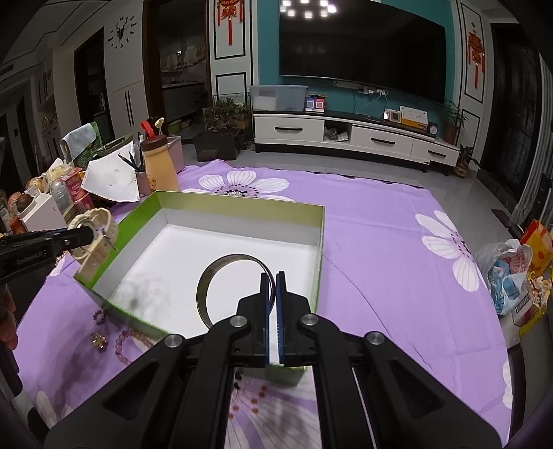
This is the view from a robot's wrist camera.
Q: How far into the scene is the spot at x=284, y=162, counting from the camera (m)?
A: 1.71 m.
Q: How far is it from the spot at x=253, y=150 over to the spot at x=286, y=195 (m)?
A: 1.66 m.
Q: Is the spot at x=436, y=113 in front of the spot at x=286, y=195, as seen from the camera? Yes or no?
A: No.
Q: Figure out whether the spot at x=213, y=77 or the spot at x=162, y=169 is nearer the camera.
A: The spot at x=162, y=169.
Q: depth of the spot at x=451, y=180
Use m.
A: 1.60 m.
